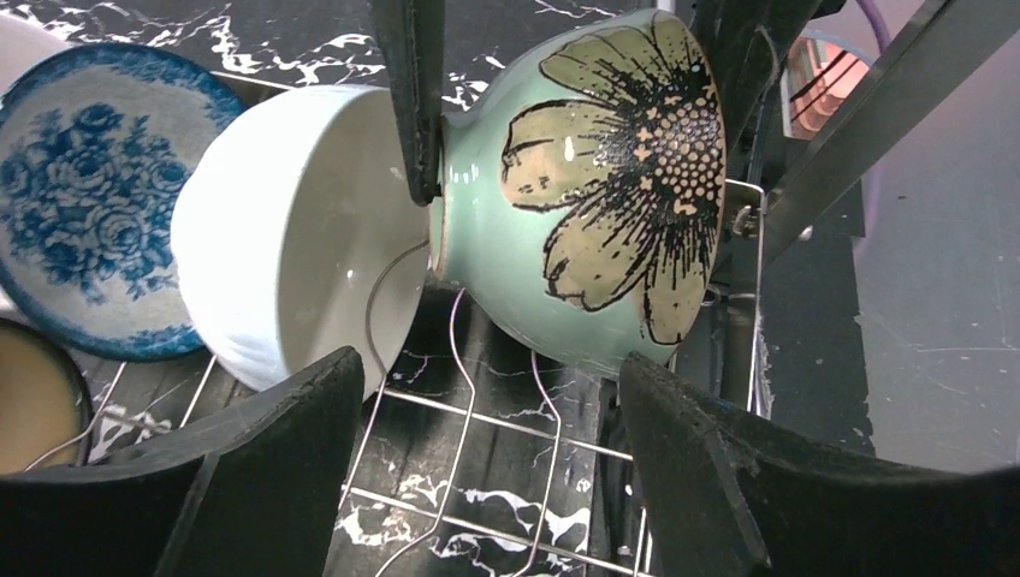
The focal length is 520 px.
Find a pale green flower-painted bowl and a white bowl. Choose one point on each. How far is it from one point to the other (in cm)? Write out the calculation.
Pale green flower-painted bowl: pixel (575, 210), depth ≈ 12.7 cm
White bowl: pixel (298, 216), depth ≈ 14.4 cm
Gap across the image ≈ 7.4 cm
Depth gap = 14.4 − 12.7 = 1.7 cm
Total distance = √(gap across the image² + depth gap²) = √(7.4² + 1.7²) = 7.6 cm
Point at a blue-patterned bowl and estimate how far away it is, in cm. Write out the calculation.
Location: (114, 114)
Edge pixels: (79, 348), (131, 45)
Apparent span = √((131 − 79)² + (348 − 45)²) = 307 px
Real span ≈ 11.0 cm
Distance from the camera = focal length × real span / apparent span = 520 × 11.0 / 307 = 18.6 cm
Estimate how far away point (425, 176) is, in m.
0.138
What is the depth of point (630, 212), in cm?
12.4
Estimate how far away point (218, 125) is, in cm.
22.6
